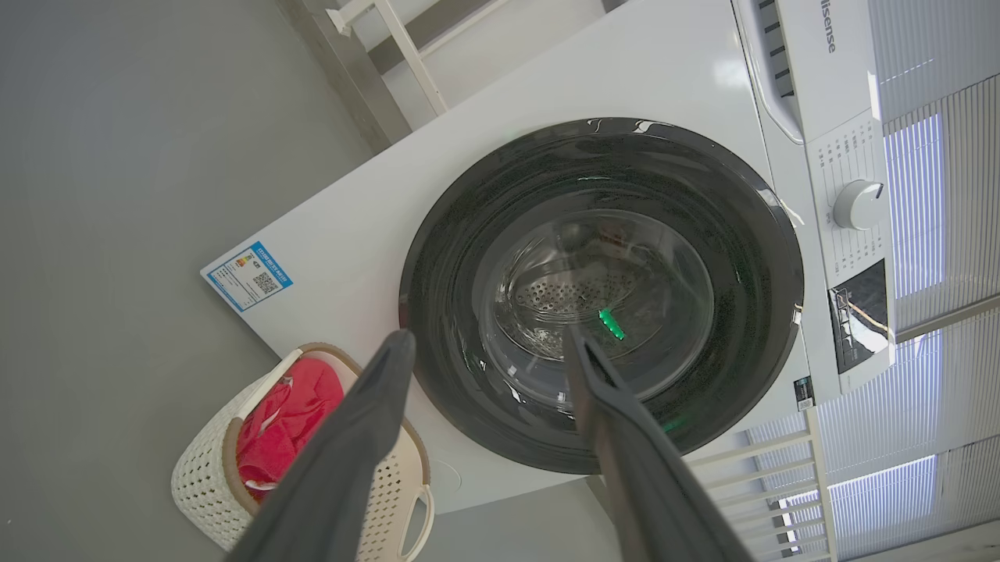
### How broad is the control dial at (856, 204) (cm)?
approx. 5.7 cm

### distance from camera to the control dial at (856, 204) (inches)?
approx. 15.0 in

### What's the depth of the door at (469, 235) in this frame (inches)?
approx. 16.4 in

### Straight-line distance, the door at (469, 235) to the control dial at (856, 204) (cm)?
approx. 39.9 cm

